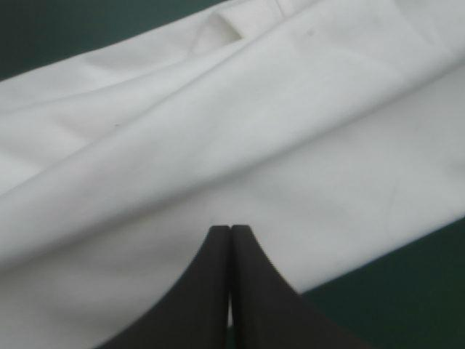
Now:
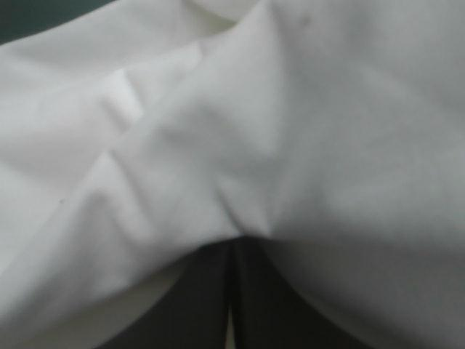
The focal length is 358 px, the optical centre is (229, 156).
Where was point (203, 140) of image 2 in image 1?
[202, 129]
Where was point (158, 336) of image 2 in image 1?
on the gripper
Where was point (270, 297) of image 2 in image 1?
on the gripper
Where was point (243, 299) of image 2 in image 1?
on the gripper
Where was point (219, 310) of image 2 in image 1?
on the gripper
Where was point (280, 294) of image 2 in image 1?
on the gripper
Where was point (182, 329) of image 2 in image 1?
on the gripper
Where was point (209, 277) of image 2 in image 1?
on the gripper
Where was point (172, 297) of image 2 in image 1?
on the gripper
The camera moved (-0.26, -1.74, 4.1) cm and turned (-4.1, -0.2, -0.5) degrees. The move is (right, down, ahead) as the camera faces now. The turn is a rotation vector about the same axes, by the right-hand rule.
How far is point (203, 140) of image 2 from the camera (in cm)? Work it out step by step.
In image 1: (202, 129)
Lens distortion: small
Without the rotation = (202, 129) rotated by (4.1, 0.2, 0.5) degrees = (203, 103)
Parallax in y = 103 − 140 = -37 px
Pixels from centre = 103 − 156 = -53 px
Depth = (focal length × move down − pixels from centre × move ahead) ÷ parallax = (358 × (-1.74) − (-53) × 4.1) ÷ (-37) = (-622.92 − (-217.3)) ÷ (-37) = -405.62 ÷ (-37) = 11.0 cm
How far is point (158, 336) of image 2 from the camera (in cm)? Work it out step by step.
In image 1: it moves with the camera, so can't triangulate
Estimated depth ≈ 6.1 cm
